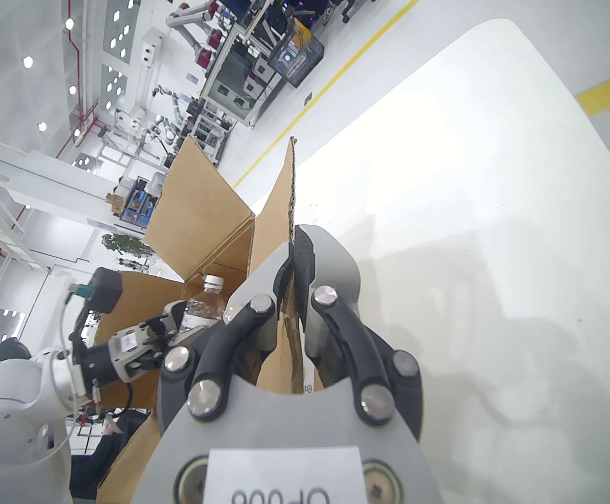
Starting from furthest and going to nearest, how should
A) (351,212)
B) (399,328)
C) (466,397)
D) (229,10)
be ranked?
(229,10) → (351,212) → (399,328) → (466,397)

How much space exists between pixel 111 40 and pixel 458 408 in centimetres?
756.4

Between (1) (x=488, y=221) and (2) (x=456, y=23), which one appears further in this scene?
(2) (x=456, y=23)

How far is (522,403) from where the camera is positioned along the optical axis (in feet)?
0.495

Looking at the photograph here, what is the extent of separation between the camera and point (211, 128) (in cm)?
461.5

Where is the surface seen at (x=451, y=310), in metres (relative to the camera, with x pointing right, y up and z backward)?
(0.148, -0.068, -0.214)

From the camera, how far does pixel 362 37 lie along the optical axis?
5.888 feet

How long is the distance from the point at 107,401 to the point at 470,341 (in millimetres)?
473

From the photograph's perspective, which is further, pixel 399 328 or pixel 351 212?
pixel 351 212

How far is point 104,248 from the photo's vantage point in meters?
5.481

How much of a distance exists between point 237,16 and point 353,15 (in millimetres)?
1255

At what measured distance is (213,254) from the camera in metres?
0.369

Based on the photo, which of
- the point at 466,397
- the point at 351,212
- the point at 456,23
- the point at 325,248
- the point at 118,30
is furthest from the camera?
the point at 118,30

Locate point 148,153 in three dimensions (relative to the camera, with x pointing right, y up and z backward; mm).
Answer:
(-3206, 1866, -4826)

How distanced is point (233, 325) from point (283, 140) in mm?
2584

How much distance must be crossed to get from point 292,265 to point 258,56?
355.4cm

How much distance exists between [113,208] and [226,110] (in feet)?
11.477

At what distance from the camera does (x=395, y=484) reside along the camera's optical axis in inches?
1.68

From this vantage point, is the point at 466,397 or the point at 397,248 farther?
the point at 397,248

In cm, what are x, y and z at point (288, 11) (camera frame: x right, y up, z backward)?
(-10.8, 253.7, -240.2)

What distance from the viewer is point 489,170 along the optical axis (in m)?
0.225

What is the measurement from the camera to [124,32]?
4.445m

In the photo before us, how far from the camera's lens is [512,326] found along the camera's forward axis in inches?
6.81
